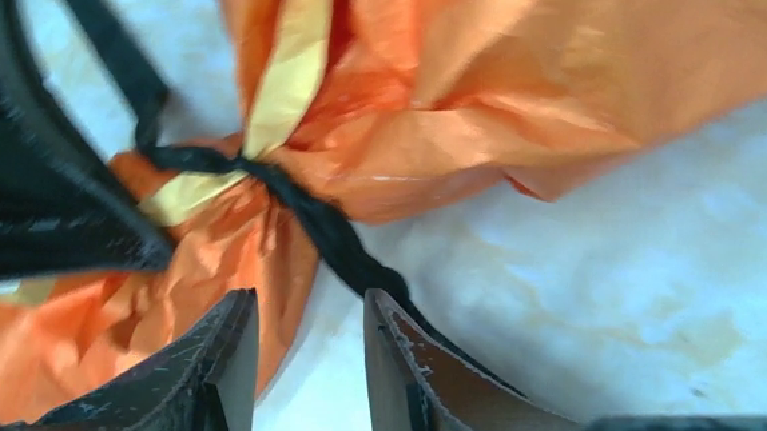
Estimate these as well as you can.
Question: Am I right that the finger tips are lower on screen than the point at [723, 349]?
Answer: No.

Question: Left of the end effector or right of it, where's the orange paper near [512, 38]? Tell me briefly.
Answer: My answer: right.

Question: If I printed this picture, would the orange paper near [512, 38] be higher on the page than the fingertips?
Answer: Yes.

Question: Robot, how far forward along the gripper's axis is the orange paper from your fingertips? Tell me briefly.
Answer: Close to 0.049 m.

